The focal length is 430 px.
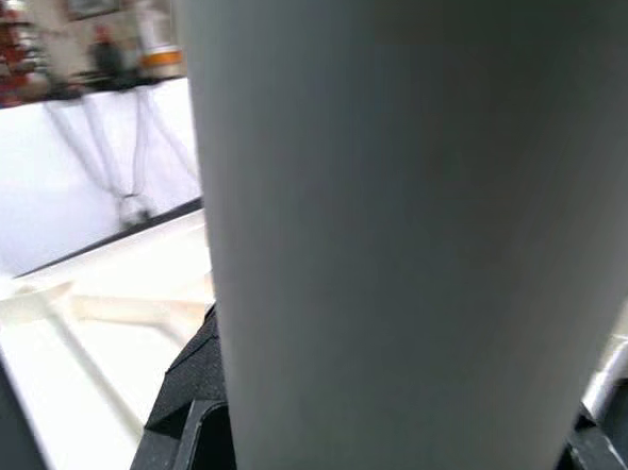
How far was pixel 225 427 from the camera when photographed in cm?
6.6

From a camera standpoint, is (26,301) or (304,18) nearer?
(304,18)

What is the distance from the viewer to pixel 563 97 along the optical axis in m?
0.04

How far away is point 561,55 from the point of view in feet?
0.13

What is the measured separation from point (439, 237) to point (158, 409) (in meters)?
0.05

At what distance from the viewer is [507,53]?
4.0cm

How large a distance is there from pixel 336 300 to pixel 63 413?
295 millimetres

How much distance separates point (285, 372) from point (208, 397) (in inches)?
0.69

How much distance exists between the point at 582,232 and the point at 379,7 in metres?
0.03

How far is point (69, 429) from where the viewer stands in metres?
0.26

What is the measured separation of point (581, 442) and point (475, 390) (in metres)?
0.03

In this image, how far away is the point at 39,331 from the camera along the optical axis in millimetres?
354

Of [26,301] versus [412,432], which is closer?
[412,432]

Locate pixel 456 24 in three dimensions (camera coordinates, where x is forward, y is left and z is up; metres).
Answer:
(0.039, -0.013, 0.019)

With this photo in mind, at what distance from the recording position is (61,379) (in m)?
0.30

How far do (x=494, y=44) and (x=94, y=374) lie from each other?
332mm

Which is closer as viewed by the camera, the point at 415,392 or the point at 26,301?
the point at 415,392

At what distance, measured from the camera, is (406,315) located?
5.0 cm

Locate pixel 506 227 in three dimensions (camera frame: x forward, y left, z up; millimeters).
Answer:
(45, -20, 1)

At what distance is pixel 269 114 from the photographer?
44mm

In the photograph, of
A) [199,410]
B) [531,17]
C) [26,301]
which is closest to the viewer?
[531,17]

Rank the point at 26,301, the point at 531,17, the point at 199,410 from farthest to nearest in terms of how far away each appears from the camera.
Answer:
the point at 26,301, the point at 199,410, the point at 531,17

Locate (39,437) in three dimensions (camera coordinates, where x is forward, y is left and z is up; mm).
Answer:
(262, 167, -123)
